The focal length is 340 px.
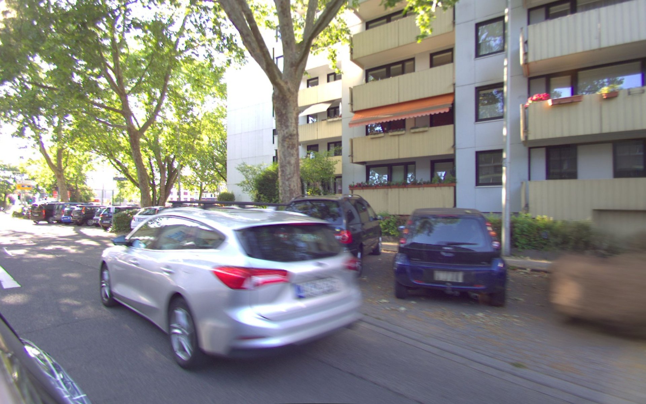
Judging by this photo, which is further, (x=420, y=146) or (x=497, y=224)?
(x=420, y=146)

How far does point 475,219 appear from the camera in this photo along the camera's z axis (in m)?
5.35

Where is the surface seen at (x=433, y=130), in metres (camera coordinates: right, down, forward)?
(5.41, -3.20, 15.78)

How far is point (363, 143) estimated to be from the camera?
17.8 metres

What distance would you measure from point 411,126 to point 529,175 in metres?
6.53

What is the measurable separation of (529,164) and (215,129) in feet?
140

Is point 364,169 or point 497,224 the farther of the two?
point 364,169

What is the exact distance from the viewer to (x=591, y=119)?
36.4ft

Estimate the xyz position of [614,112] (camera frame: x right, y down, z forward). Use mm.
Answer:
(9525, -2755, 10786)

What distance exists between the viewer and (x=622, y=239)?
141 inches

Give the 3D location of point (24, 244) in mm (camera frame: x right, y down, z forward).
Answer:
(-11434, 1632, 13056)

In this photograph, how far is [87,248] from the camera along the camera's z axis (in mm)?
11818

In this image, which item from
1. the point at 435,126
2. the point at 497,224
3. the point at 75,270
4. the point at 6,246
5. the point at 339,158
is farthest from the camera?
the point at 339,158

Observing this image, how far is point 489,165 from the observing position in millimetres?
15815

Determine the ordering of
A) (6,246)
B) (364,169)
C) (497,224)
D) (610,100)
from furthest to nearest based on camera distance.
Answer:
1. (364,169)
2. (6,246)
3. (610,100)
4. (497,224)

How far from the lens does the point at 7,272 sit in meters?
7.20

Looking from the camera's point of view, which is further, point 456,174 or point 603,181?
point 456,174

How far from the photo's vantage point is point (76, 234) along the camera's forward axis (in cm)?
1790

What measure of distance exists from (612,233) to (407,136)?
522 inches

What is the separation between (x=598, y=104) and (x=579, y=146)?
215 cm

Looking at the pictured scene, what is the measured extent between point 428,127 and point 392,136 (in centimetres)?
181

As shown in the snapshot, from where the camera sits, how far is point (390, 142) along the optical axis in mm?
16946

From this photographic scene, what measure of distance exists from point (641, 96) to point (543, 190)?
3.78 meters
